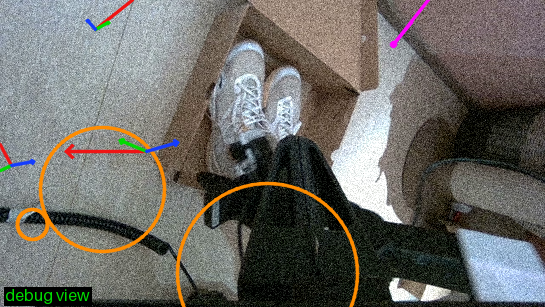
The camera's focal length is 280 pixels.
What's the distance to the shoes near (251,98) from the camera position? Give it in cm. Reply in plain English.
The shoes near (251,98) lie at roughly 51.1 centimetres from the camera.
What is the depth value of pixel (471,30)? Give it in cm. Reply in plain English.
The camera is separated from pixel (471,30) by 72.1 centimetres.
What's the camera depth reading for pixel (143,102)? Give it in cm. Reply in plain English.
Relative to the camera, pixel (143,102) sits at a depth of 47.2 centimetres.
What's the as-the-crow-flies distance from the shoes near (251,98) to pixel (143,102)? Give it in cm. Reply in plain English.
As the crow flies, the shoes near (251,98) to pixel (143,102) is 18.6 centimetres.
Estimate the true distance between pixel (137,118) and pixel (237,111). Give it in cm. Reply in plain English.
distance from pixel (137,118) to pixel (237,111) is roughly 17.0 centimetres
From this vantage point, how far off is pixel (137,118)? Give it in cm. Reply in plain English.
From the look of it, pixel (137,118) is 47.2 centimetres from the camera.
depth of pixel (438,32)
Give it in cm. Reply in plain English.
The z-distance from the camera to pixel (438,32) is 78.9 centimetres.
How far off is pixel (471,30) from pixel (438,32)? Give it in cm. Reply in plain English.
A string stretched from pixel (438,32) to pixel (471,30) would measure 8.6 centimetres.
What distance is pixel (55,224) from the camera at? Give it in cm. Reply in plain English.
Pixel (55,224) is at a depth of 42.3 centimetres.
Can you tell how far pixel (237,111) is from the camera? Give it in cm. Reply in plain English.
Pixel (237,111) is at a depth of 49.8 centimetres.
